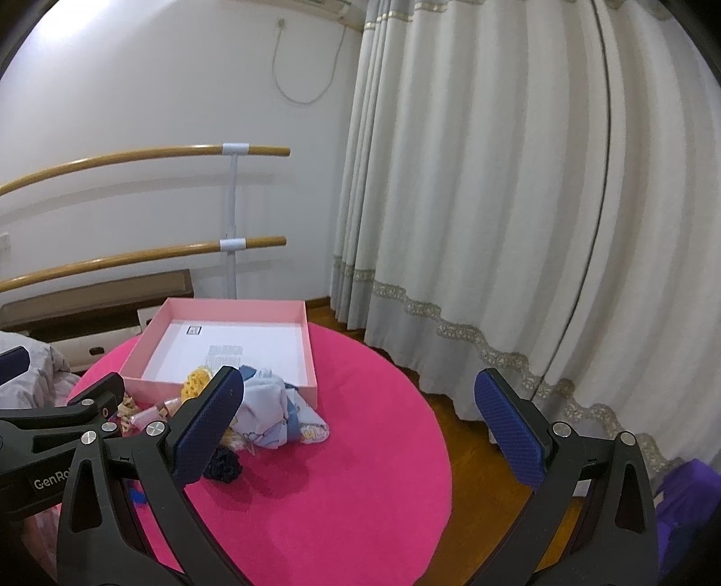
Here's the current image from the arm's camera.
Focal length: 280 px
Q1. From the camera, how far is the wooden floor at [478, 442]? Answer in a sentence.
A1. I'd estimate 105.3 cm.

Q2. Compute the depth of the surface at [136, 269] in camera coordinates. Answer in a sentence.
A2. The camera is 119.7 cm from the surface at [136, 269].

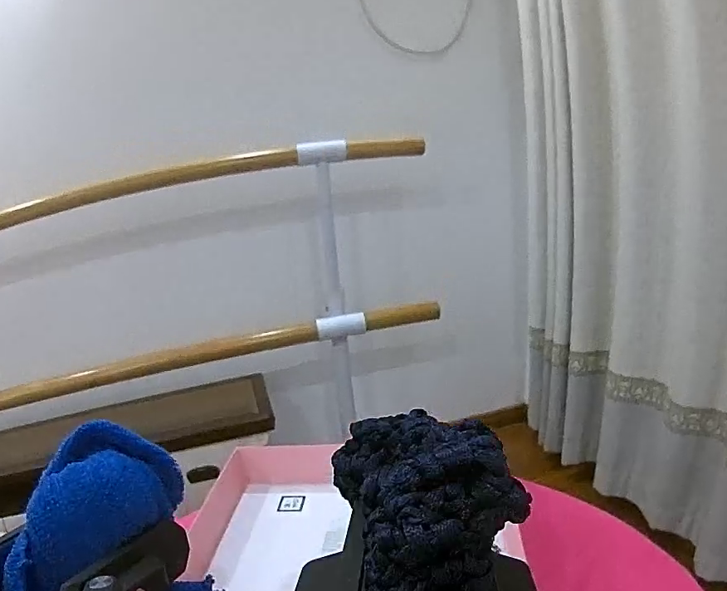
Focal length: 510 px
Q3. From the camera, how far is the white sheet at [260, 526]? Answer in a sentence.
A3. I'd estimate 46.1 cm.

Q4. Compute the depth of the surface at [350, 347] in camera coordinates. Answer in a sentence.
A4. The camera is 172.6 cm from the surface at [350, 347].

